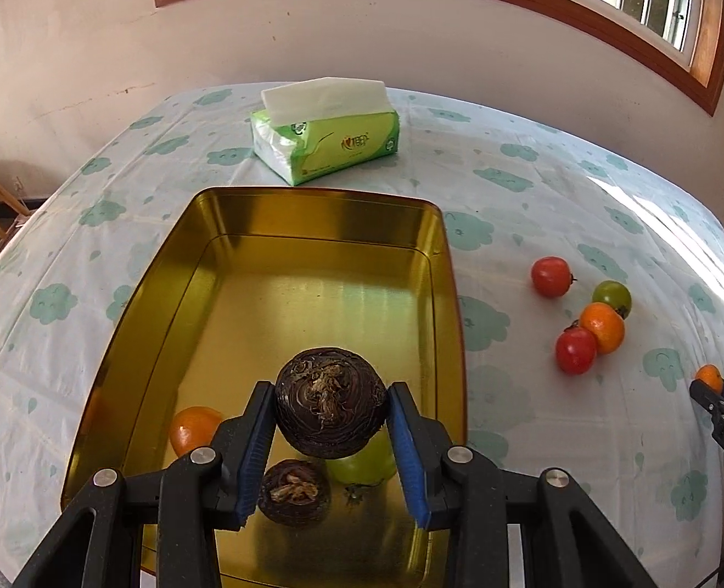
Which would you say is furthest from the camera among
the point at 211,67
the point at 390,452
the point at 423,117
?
the point at 211,67

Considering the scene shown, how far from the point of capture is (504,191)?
0.330 m

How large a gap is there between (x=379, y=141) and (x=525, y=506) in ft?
1.087

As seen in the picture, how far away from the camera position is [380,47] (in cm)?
62.0

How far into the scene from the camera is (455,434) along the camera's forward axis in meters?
0.139

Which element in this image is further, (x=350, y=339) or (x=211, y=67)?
(x=211, y=67)

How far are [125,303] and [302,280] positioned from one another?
0.140 metres

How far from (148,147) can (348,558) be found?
1.649 ft

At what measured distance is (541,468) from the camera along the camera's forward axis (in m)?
0.162

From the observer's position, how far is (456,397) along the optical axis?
0.147 metres

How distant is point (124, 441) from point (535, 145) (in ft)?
1.898

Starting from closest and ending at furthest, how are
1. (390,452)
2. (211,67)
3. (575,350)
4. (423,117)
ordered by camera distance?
(390,452) < (575,350) < (423,117) < (211,67)

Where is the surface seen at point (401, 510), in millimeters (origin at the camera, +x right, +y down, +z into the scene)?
(23, 111, 147)

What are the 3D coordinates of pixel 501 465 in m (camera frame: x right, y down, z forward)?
(0.082, 0.096, 0.164)

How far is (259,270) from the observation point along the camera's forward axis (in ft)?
0.780

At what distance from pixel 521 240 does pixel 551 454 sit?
0.187 metres

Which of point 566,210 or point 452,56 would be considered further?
point 452,56

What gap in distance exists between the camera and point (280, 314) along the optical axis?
0.708 feet

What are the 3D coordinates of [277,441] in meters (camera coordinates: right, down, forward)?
(-0.044, 0.080, 0.166)

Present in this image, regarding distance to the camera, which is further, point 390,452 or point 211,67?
point 211,67

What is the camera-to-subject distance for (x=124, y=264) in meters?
0.236

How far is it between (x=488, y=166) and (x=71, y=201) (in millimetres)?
519

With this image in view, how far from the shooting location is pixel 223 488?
0.210 feet
